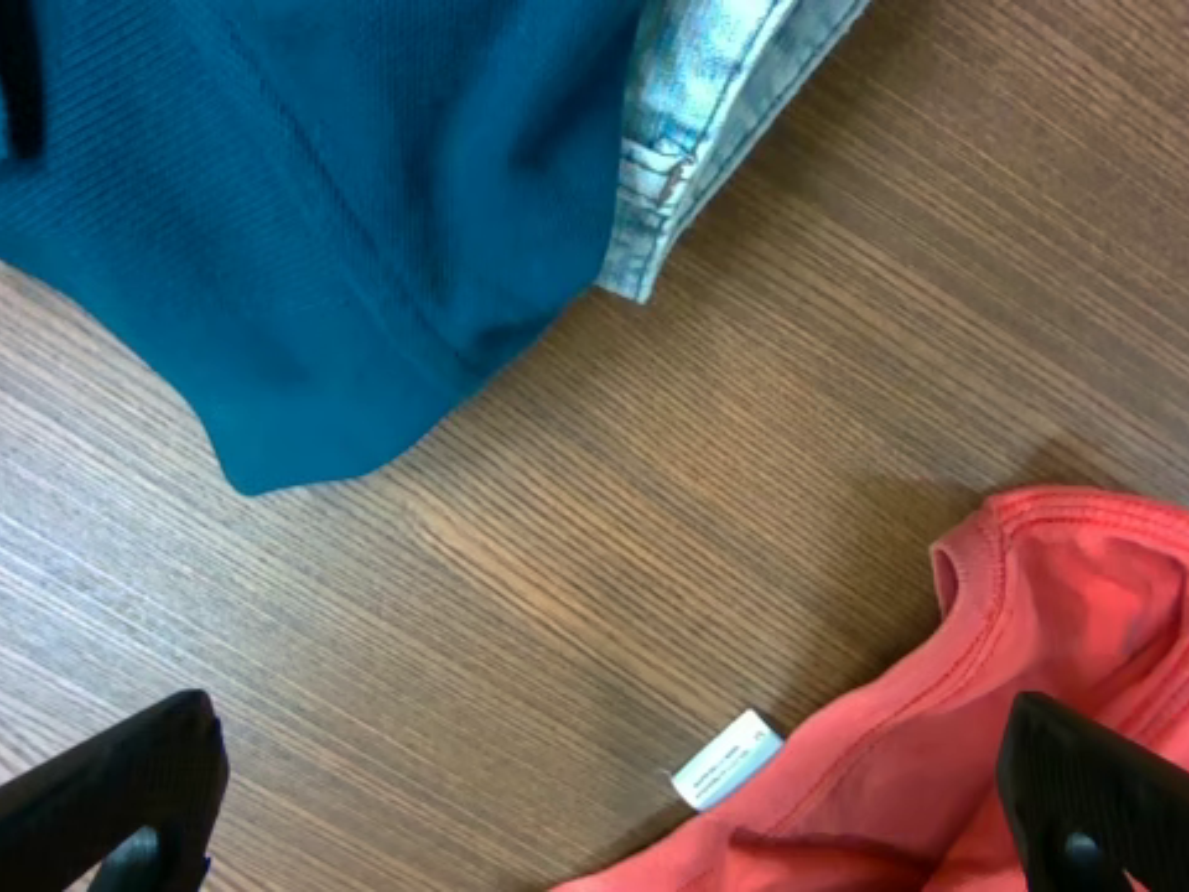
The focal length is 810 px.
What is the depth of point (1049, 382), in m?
0.22
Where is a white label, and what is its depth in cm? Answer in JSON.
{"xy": [722, 761], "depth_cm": 23.7}
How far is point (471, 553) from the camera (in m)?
0.23
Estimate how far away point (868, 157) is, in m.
0.21
